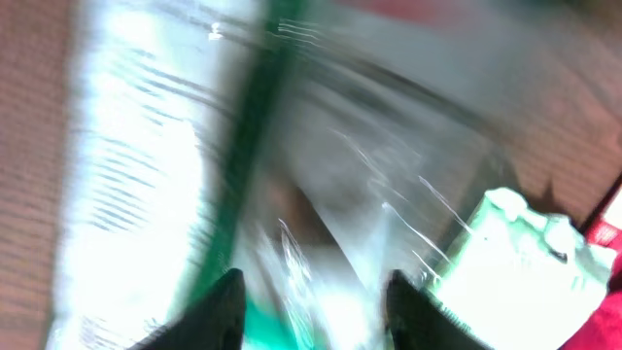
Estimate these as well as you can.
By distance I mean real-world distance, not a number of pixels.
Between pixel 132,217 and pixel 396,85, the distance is 5in.
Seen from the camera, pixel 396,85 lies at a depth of 5in.
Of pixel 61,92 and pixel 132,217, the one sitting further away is pixel 132,217.
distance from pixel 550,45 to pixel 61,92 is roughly 7in
